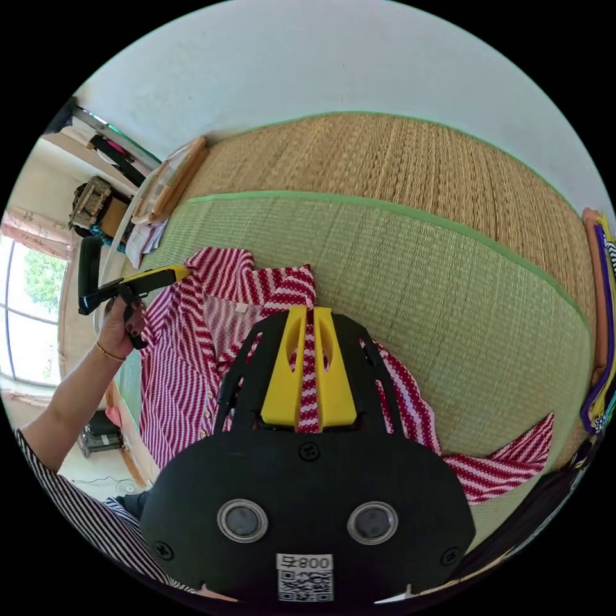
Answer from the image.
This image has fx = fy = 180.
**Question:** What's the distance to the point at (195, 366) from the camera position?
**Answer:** Maybe 19.5 cm.

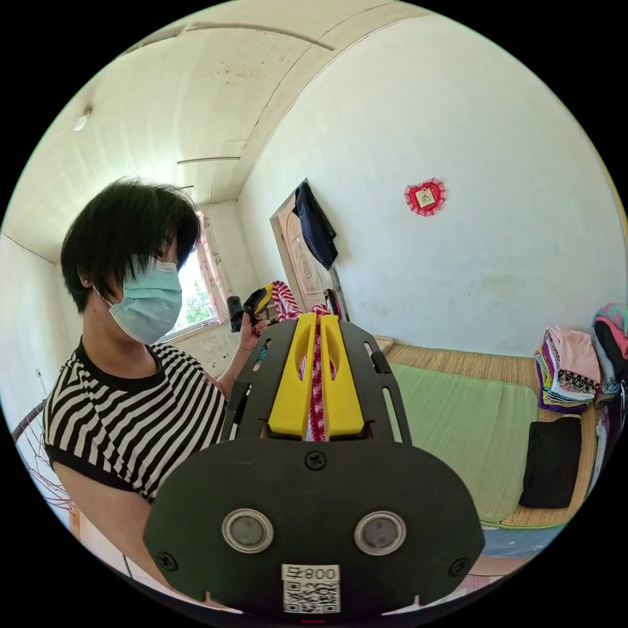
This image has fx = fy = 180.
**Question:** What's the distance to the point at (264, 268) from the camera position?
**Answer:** Maybe 236.7 cm.

